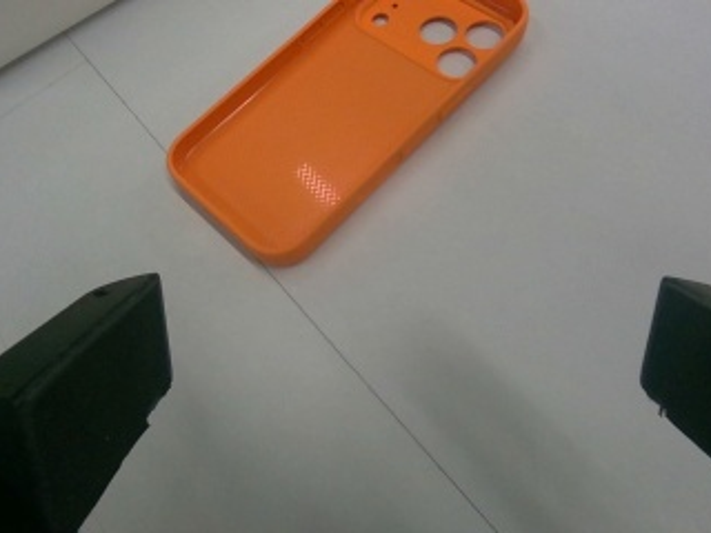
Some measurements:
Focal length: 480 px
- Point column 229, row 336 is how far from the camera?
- About 17.1 centimetres from the camera.
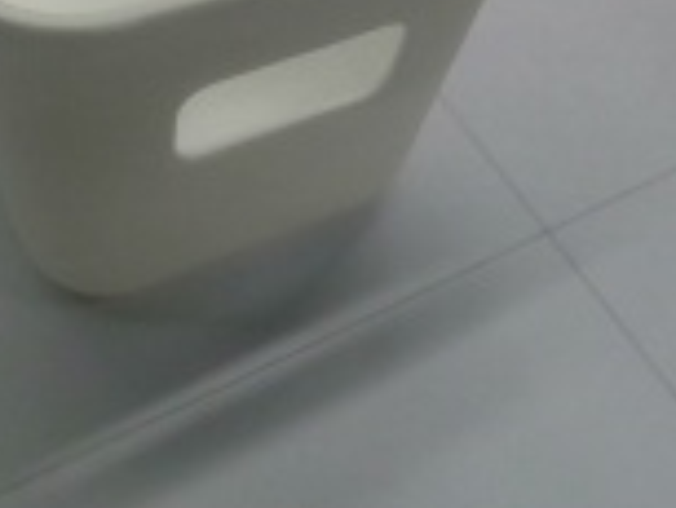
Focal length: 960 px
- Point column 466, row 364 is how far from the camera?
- About 20.6 centimetres from the camera.
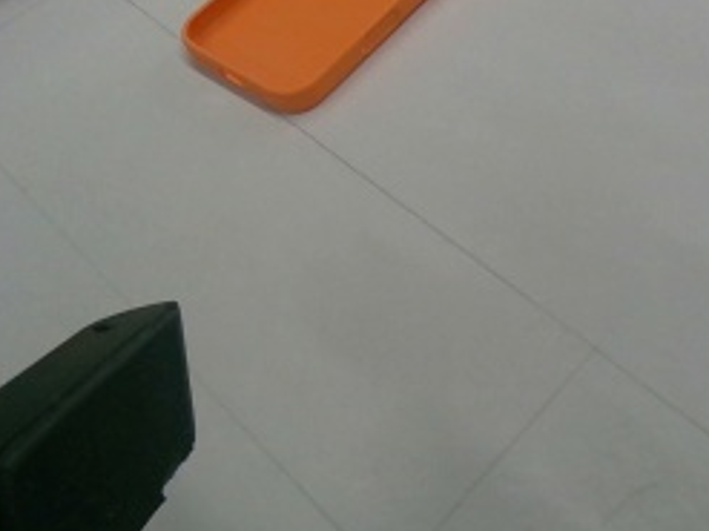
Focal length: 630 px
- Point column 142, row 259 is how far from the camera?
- About 24.0 centimetres from the camera.
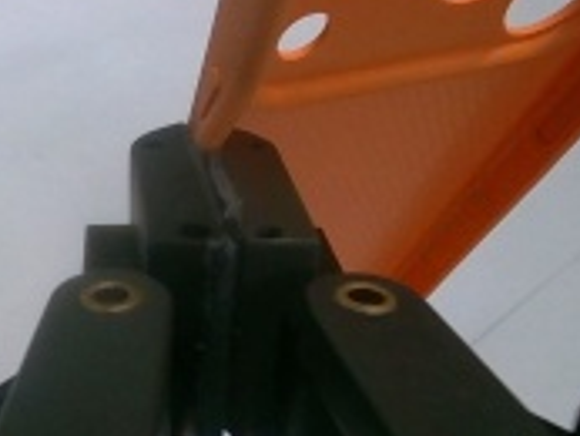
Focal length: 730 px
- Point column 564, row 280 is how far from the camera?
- About 40.4 centimetres from the camera.
